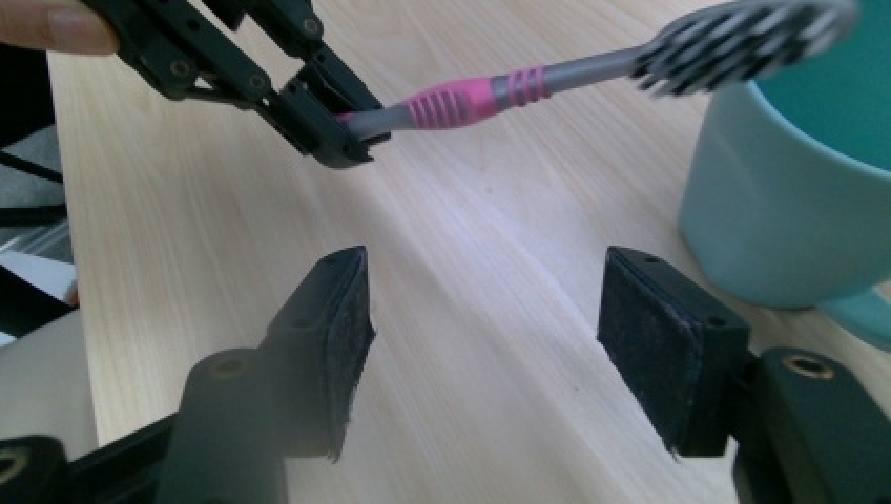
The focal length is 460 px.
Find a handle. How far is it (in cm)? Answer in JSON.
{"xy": [862, 309], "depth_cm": 15.7}
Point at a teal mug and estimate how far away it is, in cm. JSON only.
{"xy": [786, 194], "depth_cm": 12.4}
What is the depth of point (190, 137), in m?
0.311
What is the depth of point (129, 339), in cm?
24.9
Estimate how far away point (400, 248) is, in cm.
23.8
